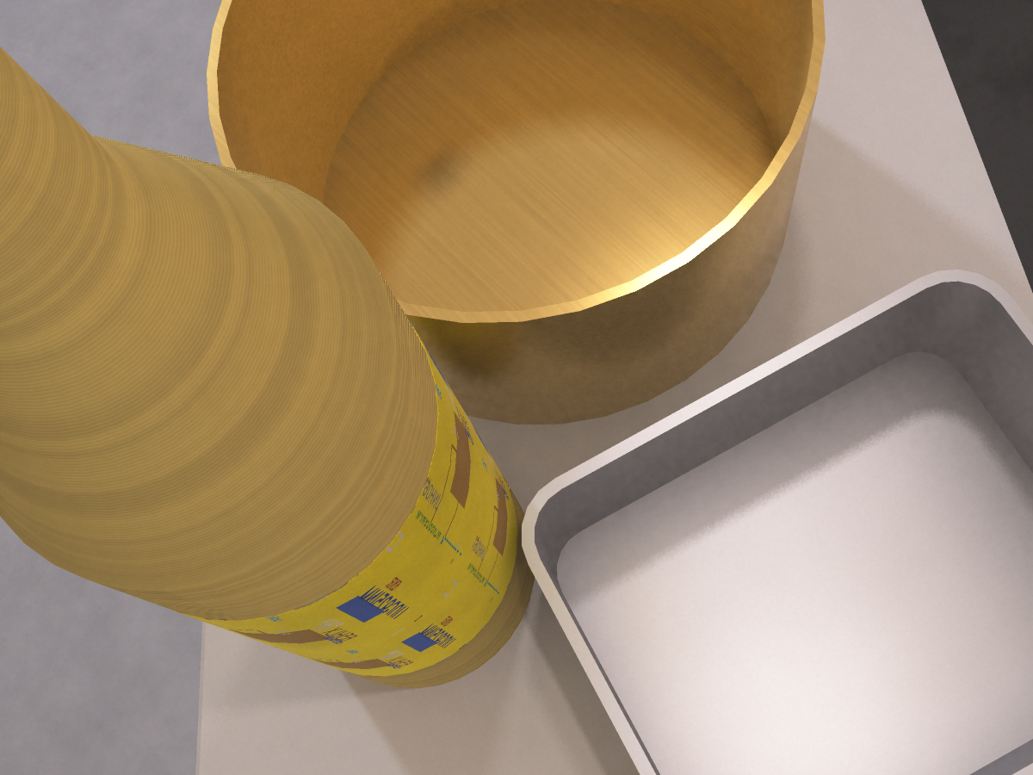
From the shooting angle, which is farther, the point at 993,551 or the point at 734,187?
the point at 734,187

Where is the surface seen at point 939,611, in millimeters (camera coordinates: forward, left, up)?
(347, -124, -66)

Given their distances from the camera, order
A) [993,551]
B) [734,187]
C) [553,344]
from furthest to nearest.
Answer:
[734,187] > [993,551] > [553,344]

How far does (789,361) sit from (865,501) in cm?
6.5

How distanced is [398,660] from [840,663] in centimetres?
13.2

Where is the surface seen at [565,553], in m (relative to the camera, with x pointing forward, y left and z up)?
(0.368, -0.015, -0.051)

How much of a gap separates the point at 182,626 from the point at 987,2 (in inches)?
44.50

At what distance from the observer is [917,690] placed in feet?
1.117

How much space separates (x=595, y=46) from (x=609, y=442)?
0.480 ft

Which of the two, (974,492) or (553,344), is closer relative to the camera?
(553,344)

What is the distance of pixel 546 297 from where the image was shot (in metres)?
0.396

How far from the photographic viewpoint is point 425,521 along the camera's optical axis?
0.236m

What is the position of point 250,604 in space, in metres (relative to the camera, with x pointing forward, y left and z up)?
(0.211, 0.047, -0.039)

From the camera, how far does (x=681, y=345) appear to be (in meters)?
0.350

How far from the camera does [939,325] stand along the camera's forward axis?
351 mm

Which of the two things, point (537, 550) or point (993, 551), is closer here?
point (537, 550)

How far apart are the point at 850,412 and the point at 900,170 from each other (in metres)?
0.088

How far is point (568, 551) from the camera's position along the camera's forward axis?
368 millimetres

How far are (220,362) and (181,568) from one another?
0.129 feet

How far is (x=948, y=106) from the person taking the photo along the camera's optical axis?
1.319 feet

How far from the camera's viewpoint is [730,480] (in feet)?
1.208

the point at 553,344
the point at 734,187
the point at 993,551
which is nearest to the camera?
the point at 553,344

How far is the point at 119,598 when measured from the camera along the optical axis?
134.5 cm
